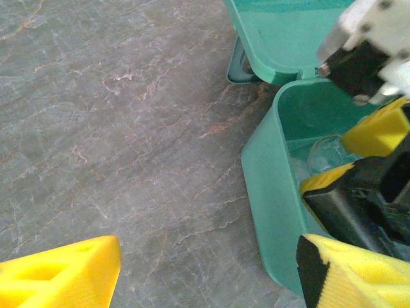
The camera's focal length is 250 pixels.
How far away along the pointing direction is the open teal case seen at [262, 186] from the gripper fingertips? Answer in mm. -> The approach depth from the fingertips to the open teal case seen at [262, 186] is about 112mm.
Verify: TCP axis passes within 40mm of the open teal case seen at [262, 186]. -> Nope.
